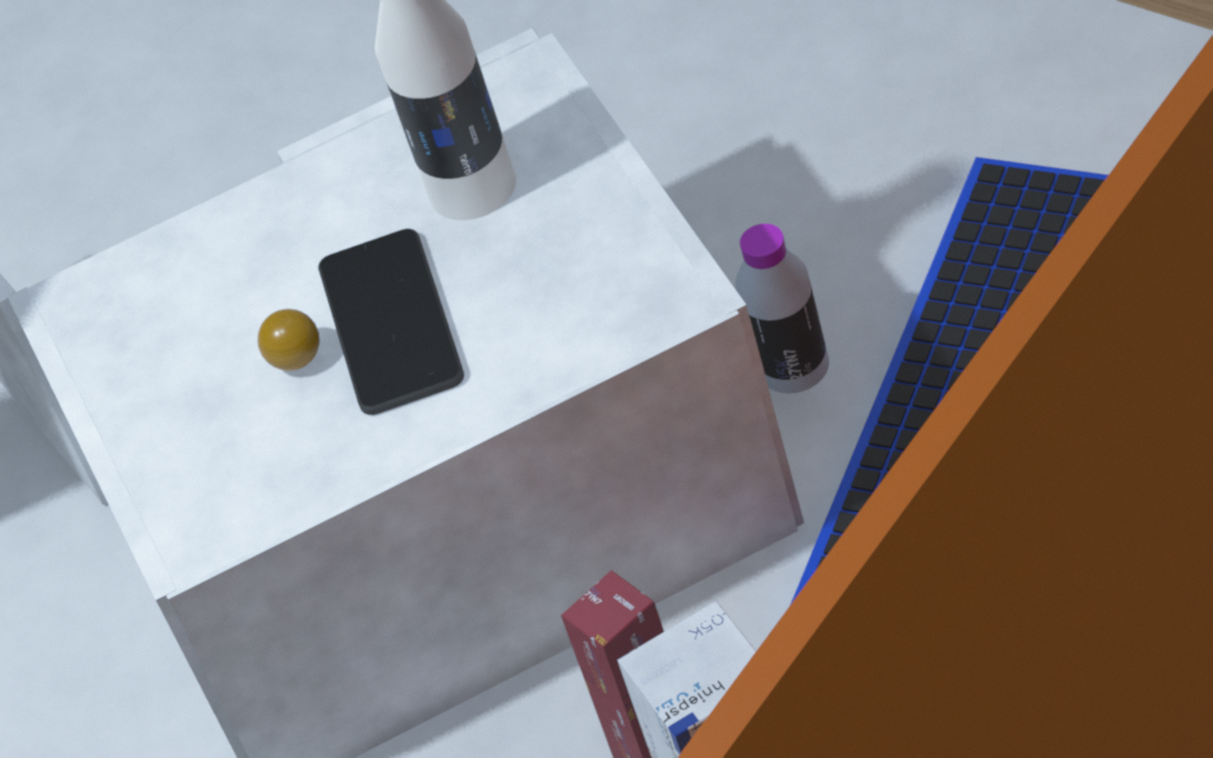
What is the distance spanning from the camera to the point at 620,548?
7.356 feet

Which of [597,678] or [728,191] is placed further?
[728,191]

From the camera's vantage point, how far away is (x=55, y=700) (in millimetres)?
2349

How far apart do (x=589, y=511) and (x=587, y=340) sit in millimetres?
121

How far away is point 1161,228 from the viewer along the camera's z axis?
1883 millimetres

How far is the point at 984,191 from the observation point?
8.042 feet

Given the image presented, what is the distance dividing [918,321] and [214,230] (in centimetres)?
49.3

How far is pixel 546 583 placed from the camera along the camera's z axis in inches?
87.92

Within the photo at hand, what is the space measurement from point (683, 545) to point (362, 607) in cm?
23.0

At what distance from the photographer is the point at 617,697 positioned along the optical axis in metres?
2.106

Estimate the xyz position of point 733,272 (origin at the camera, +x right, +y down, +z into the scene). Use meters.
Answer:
(0.091, -0.077, 2.475)

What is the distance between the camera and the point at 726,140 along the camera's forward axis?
8.404 ft

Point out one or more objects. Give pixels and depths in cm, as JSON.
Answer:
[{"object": "ball", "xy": [288, 339], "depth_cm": 216.0}, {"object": "phone", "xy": [390, 321], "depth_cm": 218.8}]

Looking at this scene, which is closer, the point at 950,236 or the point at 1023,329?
the point at 1023,329

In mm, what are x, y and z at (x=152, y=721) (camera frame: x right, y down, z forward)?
(-308, 232, 2320)

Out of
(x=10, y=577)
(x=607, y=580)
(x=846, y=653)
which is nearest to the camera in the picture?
(x=846, y=653)

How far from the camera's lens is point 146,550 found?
2117 mm

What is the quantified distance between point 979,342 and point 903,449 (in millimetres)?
103
